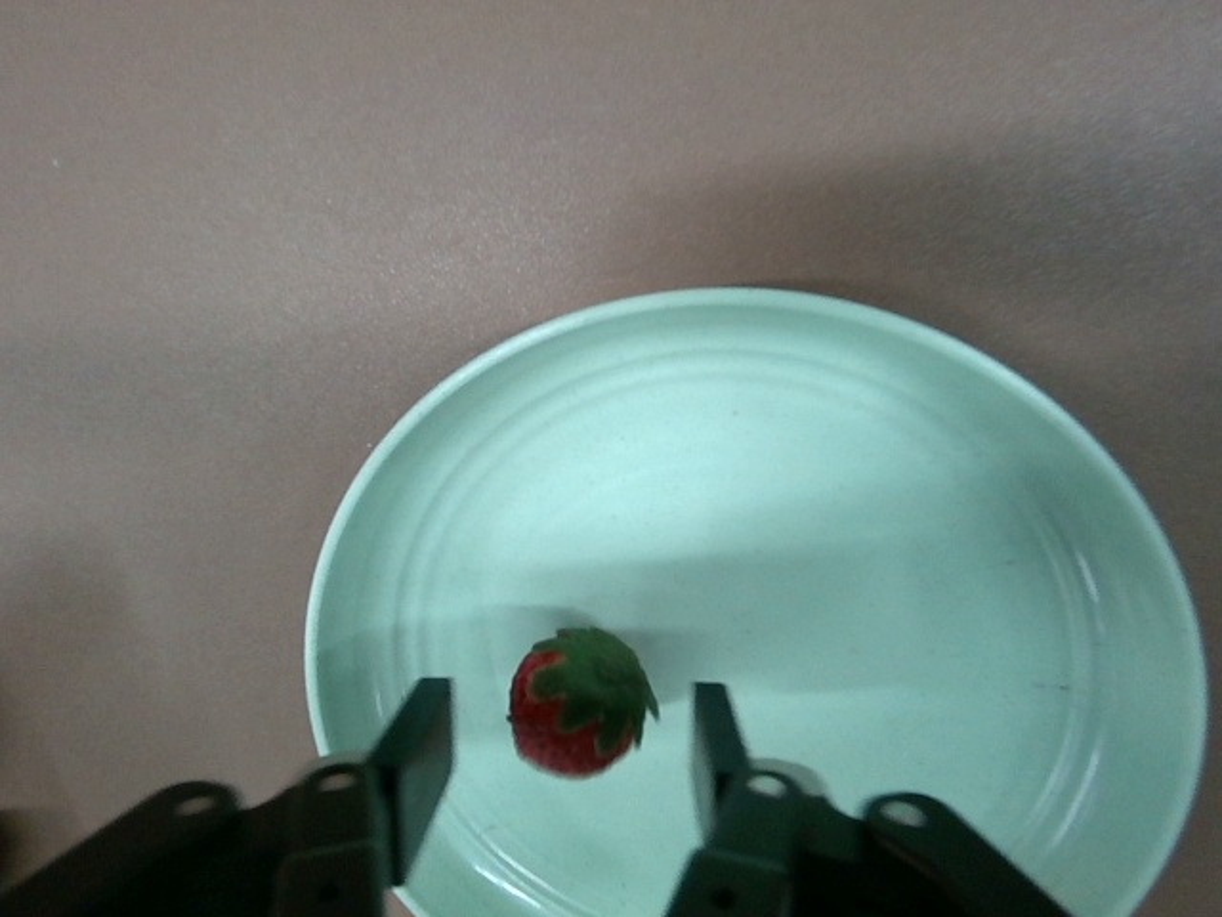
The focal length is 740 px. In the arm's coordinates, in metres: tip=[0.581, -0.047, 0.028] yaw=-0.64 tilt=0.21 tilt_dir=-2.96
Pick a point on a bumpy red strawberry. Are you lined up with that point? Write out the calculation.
Bumpy red strawberry: at (579, 692)
Where the gripper would land: (579, 719)
Offset right in the image ≈ -0.001 m
Offset up in the image ≈ 0.005 m
Image right, in the arm's axes = (cos(yaw), sin(yaw)) = (cos(-0.64), sin(-0.64)) = (0.802, -0.597)
Image up, in the arm's axes = (-sin(yaw), cos(yaw)) = (0.597, 0.802)
Move = offset right * image right + offset up * image up = -0.001 * (0.802, -0.597) + 0.005 * (0.597, 0.802) = (0.002, 0.005) m
New position = tip + move = (0.581, -0.047) + (0.002, 0.005) = (0.583, -0.042) m
Distance to move = sqrt(0.002^2 + 0.005^2) = 0.005 m
Lined up (within 0.02 m)? 0.005 < 0.02, so yes
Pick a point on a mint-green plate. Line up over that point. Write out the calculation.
Mint-green plate: at (825, 511)
Where the gripper would land: (579, 719)
Offset right in the image ≈ 0.057 m
Offset up in the image ≈ 0.046 m
Image right, in the arm's axes = (cos(yaw), sin(yaw)) = (cos(-0.64), sin(-0.64)) = (0.802, -0.597)
Image up, in the arm's axes = (-sin(yaw), cos(yaw)) = (0.597, 0.802)
Move = offset right * image right + offset up * image up = 0.057 * (0.802, -0.597) + 0.046 * (0.597, 0.802) = (0.073, 0.003) m
New position = tip + move = (0.581, -0.047) + (0.073, 0.003) = (0.654, -0.044) m
Distance to move = sqrt(0.073^2 + 0.003^2) = 0.073 m
Lined up to begin with (within 0.02 m)? 0.073 >= 0.02, so no
